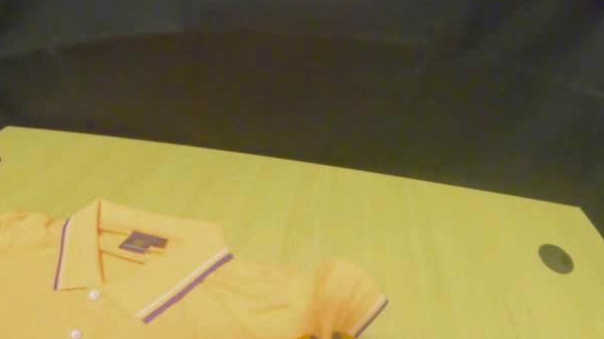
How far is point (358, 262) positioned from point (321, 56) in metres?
0.277

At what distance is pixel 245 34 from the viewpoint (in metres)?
0.380

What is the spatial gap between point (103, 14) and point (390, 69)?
44.0 centimetres

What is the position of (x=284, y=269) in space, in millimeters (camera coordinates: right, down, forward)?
(-16, 100, 273)

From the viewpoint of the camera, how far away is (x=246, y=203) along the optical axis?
35.6 cm

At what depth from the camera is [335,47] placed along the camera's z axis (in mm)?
374

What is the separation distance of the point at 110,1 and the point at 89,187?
32.1 cm

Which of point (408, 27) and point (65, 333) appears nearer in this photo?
point (65, 333)

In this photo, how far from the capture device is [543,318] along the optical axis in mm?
212

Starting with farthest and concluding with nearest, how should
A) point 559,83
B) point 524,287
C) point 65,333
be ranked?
point 559,83 > point 524,287 > point 65,333

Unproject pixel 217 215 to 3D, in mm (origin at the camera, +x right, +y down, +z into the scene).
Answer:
(-91, 54, 335)

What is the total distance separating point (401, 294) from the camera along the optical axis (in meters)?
0.250

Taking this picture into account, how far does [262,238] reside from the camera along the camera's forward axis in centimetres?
30.8

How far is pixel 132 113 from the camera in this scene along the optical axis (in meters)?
0.455

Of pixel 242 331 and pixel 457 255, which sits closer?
pixel 242 331

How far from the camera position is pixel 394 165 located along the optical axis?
0.442 metres

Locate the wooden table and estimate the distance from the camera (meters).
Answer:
(483, 330), 0.209 meters

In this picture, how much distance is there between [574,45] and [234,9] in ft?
1.518
